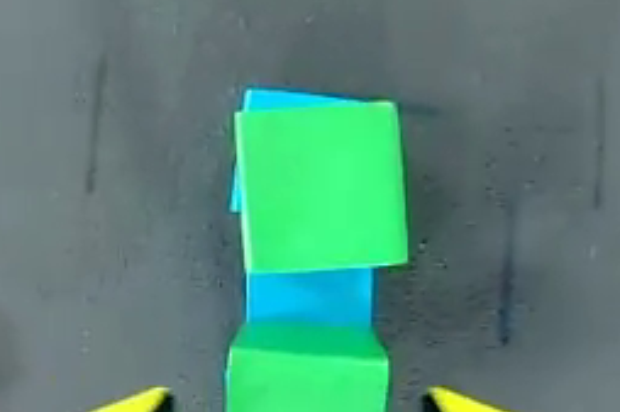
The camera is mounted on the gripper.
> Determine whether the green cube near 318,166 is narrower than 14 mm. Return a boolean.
False
